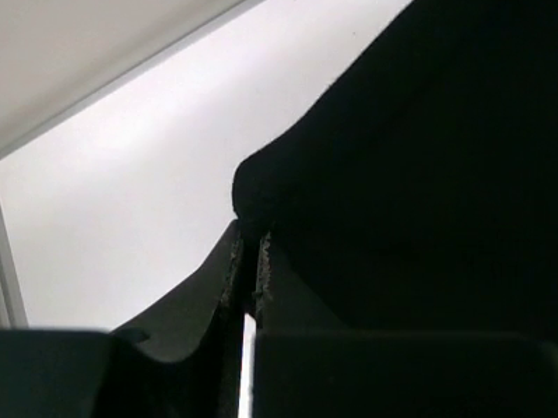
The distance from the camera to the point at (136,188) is 62.6 centimeters.
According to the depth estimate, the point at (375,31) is 58.9 centimeters from the camera.
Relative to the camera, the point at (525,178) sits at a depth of 18.9 centimeters.
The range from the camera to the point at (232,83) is 62.5 centimeters.
